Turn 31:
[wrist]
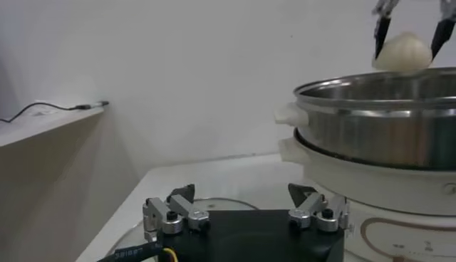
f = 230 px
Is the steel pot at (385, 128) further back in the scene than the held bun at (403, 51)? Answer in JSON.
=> {"value": false}
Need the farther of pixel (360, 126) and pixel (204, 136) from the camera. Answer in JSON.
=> {"value": "pixel (204, 136)"}
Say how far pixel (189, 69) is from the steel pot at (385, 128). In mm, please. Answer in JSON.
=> {"value_mm": 529}
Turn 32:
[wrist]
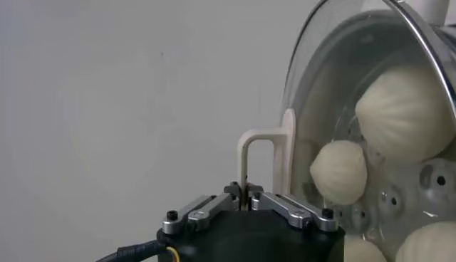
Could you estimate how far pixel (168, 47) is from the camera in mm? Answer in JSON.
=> {"value_mm": 495}
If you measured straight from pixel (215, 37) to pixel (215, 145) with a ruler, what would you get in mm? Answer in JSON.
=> {"value_mm": 232}
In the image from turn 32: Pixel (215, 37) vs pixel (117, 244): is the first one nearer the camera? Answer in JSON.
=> {"value": true}
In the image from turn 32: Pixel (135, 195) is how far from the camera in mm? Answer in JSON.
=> {"value_mm": 552}
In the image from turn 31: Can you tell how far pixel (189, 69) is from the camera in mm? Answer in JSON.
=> {"value_mm": 657}
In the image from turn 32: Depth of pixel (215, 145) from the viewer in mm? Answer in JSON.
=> {"value_mm": 532}
